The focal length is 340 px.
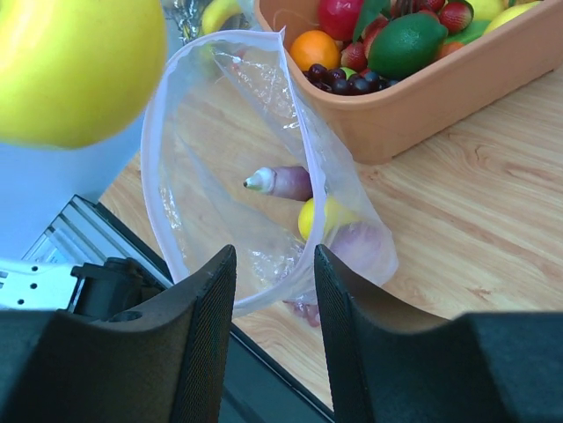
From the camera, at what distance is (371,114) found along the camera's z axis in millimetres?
346

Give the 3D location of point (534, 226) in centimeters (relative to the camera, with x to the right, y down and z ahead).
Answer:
(29.4, 1.8, 38.5)

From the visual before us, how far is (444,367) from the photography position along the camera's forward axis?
0.040 metres

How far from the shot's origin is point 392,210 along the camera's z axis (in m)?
0.446

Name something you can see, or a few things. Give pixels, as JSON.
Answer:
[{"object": "small yellow fruit", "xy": [308, 218]}, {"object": "purple onion", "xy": [359, 248]}]

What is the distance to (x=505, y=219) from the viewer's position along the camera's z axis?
397mm

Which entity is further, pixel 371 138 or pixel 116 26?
pixel 371 138

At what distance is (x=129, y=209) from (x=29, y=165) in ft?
0.586

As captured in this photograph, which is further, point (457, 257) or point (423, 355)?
point (457, 257)

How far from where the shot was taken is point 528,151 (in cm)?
41.8

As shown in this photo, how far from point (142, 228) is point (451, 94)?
0.489m

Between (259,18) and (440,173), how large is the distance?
0.302 metres

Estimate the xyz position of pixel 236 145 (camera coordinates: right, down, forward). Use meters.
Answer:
(-0.069, -0.106, 0.564)

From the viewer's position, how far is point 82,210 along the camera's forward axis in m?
0.631

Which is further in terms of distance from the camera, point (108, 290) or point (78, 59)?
point (108, 290)

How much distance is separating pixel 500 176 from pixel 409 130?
0.132 m

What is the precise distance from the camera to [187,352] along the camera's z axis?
0.071 meters

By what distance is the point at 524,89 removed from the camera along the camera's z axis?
1.473 ft
